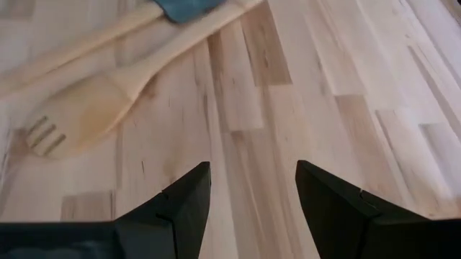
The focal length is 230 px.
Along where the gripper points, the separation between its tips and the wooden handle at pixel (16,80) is 121 mm.
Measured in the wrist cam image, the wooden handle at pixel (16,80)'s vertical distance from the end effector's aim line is 22 mm up.
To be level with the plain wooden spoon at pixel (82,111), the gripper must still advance 100 mm.
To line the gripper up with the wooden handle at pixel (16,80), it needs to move 215 mm to the left.
